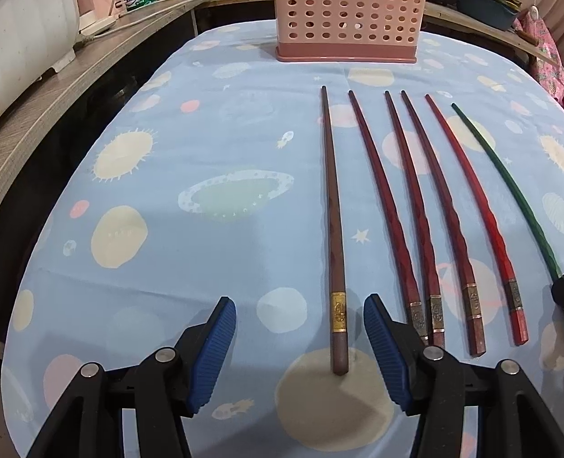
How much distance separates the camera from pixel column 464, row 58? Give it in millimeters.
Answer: Its depth is about 313 millimeters.
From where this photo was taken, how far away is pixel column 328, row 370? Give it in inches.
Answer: It's about 4.5 inches away.
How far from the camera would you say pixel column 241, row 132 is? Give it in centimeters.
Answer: About 20.7 centimeters from the camera.
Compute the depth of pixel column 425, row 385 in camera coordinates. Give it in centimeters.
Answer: Pixel column 425, row 385 sits about 6.2 centimeters away.
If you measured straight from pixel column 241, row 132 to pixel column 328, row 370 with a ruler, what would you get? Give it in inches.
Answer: They're about 7.0 inches apart.
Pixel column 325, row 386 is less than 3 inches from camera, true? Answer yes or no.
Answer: No
